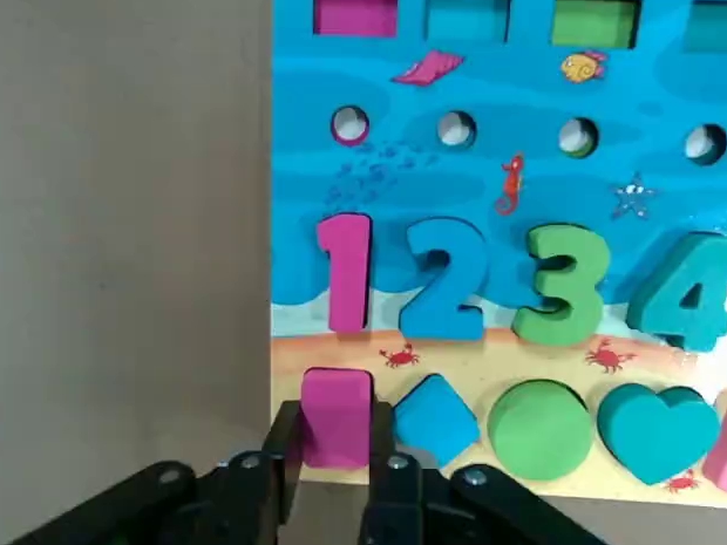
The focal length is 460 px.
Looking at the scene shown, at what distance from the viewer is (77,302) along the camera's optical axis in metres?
0.16

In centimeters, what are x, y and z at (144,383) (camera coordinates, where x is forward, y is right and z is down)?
(16.4, -8.0, 4.1)

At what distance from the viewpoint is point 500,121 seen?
136 mm

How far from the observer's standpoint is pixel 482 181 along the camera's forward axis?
0.457 ft

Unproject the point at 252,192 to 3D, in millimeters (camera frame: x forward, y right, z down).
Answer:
(149, -36, -26)

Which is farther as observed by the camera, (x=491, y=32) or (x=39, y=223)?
(x=39, y=223)

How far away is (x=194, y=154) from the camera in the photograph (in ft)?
0.48

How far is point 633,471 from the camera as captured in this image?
0.15m

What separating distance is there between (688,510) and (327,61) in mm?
199

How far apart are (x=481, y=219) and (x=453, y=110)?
0.03m

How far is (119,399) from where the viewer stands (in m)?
0.17

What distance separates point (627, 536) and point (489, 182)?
0.14 meters

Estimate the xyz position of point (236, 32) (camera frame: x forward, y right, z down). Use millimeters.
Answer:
(140, -39, -74)

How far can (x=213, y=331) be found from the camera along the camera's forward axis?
6.25 inches

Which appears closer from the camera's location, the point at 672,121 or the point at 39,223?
the point at 672,121

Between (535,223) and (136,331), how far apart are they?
0.459 ft

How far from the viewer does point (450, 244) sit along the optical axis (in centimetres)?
13.8

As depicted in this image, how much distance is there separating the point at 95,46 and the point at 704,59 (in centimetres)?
18.3

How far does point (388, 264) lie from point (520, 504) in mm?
77

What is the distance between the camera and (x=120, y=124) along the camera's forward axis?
5.80 inches
